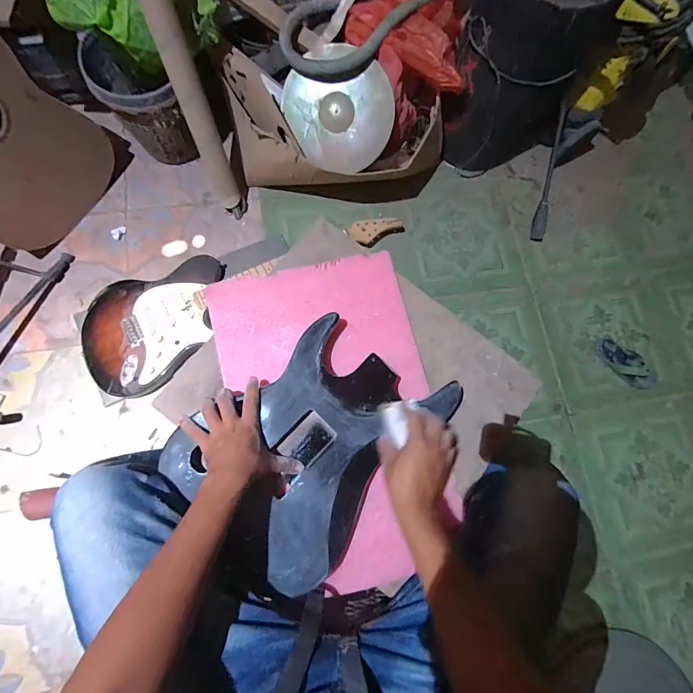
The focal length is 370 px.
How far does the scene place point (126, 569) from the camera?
42.2 centimetres

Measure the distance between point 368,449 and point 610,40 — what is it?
1216 millimetres

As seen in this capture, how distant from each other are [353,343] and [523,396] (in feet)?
1.06

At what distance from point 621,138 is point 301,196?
3.666ft

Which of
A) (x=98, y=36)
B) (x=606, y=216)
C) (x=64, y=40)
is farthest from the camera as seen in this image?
(x=606, y=216)

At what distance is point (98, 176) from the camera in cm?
106.8

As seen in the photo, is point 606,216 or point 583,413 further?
point 606,216

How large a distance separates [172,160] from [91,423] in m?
0.78

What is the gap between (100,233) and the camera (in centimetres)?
109.1

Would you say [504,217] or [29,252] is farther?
[504,217]

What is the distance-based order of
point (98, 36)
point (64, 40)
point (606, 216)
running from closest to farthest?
point (98, 36), point (64, 40), point (606, 216)

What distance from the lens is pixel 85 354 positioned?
3.214 feet

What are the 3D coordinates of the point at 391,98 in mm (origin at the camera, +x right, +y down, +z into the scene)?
(114, -625, 939)

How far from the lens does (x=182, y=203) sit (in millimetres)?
1138

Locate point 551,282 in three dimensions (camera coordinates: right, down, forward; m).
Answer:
(0.637, -0.197, 1.157)

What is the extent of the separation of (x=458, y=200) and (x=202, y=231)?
811 mm

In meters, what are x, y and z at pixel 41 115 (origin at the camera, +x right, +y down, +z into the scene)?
(-0.700, -0.530, 0.855)

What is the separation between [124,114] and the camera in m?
0.96

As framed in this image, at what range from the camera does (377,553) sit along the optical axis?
23.30 inches

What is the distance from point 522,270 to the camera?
116.6 cm

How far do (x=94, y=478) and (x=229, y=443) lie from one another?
16.2cm

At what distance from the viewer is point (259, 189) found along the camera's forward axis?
44.75 inches

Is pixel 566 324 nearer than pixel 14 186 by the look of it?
No
